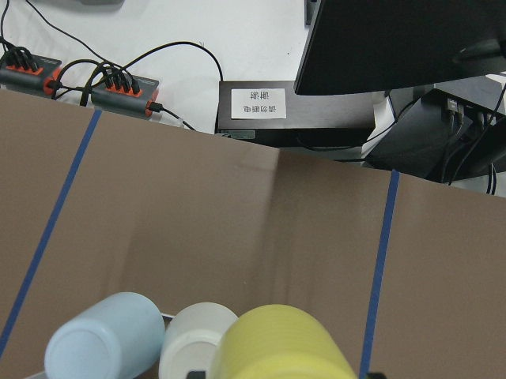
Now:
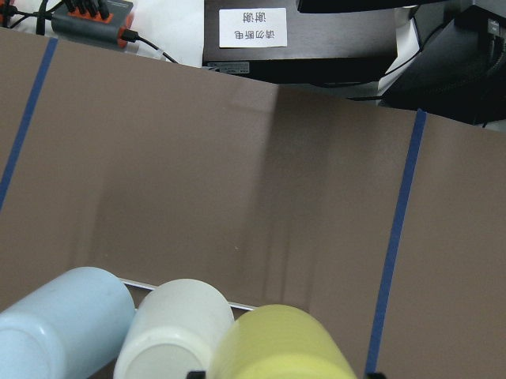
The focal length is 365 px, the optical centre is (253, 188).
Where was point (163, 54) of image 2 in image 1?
[182, 122]
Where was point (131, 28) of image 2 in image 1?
[156, 100]
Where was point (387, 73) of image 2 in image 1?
[368, 139]
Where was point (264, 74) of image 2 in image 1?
[267, 139]
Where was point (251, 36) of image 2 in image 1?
[257, 110]
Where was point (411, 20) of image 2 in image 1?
[387, 97]
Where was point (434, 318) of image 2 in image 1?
[414, 345]
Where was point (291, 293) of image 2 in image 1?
hidden
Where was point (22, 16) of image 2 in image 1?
[66, 90]
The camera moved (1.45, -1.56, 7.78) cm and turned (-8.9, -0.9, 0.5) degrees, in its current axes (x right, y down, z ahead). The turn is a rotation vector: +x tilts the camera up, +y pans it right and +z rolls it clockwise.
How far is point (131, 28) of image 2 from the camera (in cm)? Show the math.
In image 1: (156, 100)
Lens distortion: small
Without the rotation = (156, 100) rotated by (8.9, 0.9, -0.5) degrees = (156, 39)
Disparity in x = 156 - 131 = 25 px
Pixels from centre = 156 - 253 = -97 px
Depth = (focal length * move right - pixels from centre * move ahead) / disparity = (365 * 1.45 - (-97) * 7.78) / 25 = (529.25 - (-754.66)) / 25 = 1283.91 / 25 = 51.4 cm
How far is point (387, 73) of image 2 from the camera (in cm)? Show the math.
In image 1: (368, 139)
Lens distortion: small
Without the rotation = (368, 139) rotated by (8.9, 0.9, -0.5) degrees = (378, 78)
Disparity in x = 378 - 387 = -9 px, too small to triangulate
Estimated depth: about 47.5 cm
